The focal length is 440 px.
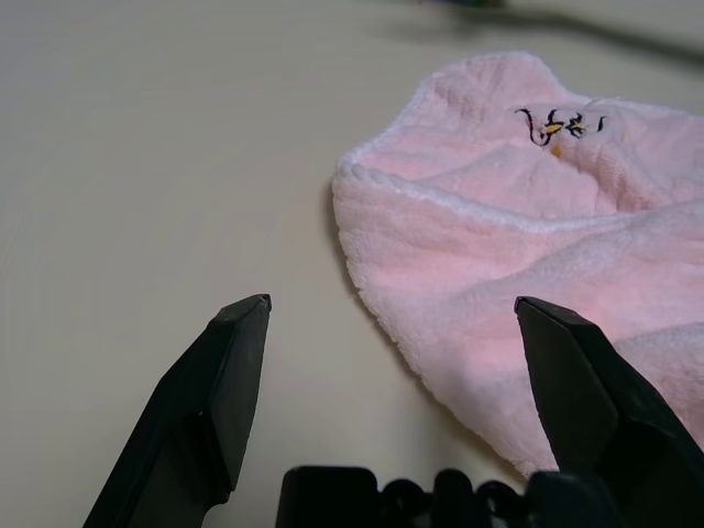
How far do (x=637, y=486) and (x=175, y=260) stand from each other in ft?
0.616

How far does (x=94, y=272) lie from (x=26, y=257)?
0.111 feet

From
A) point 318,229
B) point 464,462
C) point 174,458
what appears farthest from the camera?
point 318,229

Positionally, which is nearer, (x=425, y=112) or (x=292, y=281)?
(x=292, y=281)

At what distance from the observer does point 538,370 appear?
0.105 m

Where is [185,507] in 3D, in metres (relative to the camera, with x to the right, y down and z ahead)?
(-0.029, 0.041, 0.074)

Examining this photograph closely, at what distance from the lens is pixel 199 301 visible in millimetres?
185

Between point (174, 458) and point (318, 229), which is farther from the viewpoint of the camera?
point (318, 229)

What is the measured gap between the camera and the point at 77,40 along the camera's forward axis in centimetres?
33.8

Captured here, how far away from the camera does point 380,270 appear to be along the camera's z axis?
0.635 ft

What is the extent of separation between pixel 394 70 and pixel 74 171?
0.229 metres

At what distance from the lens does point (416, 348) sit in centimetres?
17.4

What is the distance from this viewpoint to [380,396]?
0.537ft

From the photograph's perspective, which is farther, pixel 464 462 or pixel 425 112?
pixel 425 112

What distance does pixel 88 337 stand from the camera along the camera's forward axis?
175 millimetres

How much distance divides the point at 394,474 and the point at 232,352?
0.088 m

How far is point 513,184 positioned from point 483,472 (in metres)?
0.161

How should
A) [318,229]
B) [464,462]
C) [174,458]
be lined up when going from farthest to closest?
1. [318,229]
2. [464,462]
3. [174,458]

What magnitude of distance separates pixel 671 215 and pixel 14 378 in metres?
0.318

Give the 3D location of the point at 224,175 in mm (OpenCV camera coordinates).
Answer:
(-72, -52, 243)

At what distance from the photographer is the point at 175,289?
190mm

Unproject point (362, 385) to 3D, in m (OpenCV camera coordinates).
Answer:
(0.004, 0.045, 0.165)

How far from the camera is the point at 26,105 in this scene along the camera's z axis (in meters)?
0.278
